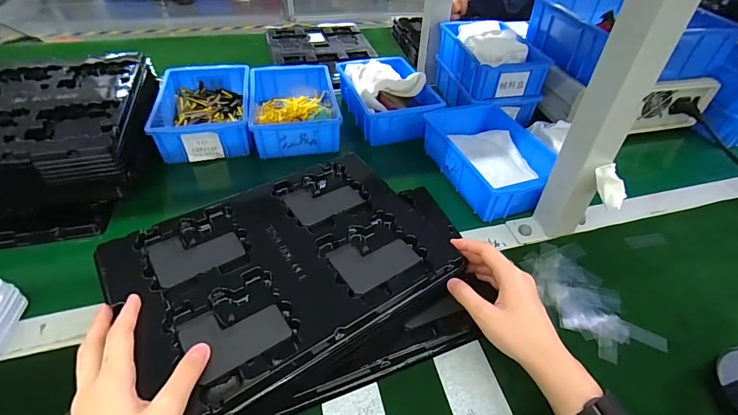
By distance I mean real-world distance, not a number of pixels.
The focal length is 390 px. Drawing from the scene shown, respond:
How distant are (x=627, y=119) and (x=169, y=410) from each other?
0.470 meters

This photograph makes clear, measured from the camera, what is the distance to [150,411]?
0.272 m

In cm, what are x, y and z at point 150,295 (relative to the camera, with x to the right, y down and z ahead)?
(-19.1, 7.7, 35.8)

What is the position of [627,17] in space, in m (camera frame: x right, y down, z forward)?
(0.230, -0.169, 0.328)

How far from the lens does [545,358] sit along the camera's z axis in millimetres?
313

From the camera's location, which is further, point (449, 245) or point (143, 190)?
point (143, 190)

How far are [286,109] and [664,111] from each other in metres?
0.690

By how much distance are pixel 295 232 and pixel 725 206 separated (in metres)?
0.657

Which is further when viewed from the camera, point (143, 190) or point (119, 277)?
point (143, 190)

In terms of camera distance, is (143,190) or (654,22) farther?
(143,190)

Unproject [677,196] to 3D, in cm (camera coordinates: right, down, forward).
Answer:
(48.0, -1.8, 57.6)

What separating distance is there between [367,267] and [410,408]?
0.130m

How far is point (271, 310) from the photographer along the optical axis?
1.156 ft

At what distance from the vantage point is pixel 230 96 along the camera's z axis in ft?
2.382

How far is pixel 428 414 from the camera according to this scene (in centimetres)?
34.7

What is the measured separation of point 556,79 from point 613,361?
1.540ft

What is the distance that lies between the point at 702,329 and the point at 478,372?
279 mm

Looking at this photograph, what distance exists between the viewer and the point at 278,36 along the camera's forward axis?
969 millimetres

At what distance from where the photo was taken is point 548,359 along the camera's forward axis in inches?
12.32

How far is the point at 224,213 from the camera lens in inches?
17.26

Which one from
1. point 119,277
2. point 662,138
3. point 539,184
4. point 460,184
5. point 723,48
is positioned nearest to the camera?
point 119,277

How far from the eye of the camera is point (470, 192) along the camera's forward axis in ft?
1.725

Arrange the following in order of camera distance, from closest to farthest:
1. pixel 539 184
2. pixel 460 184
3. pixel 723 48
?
pixel 539 184
pixel 460 184
pixel 723 48
